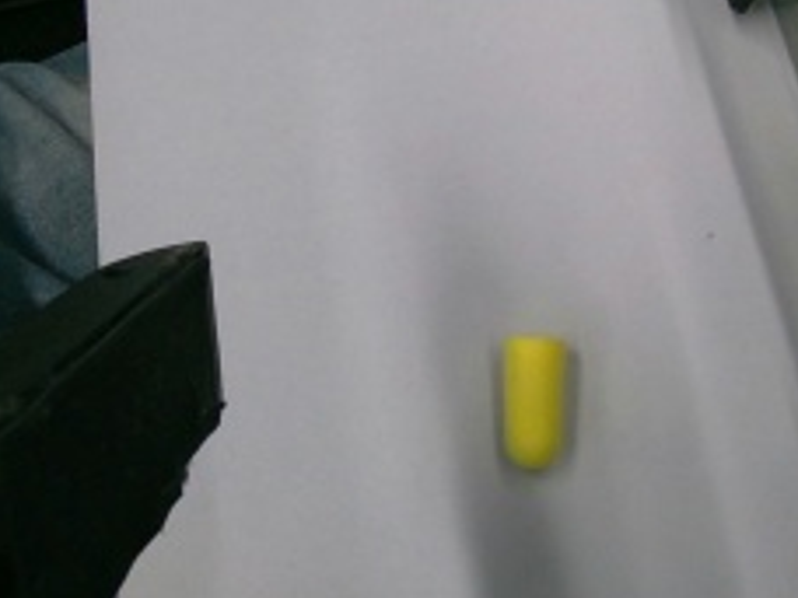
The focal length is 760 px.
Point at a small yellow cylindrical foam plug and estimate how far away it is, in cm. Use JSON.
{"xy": [537, 358], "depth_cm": 14.5}
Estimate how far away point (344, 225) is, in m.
0.167
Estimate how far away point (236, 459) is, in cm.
15.4
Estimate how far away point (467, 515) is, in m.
0.148
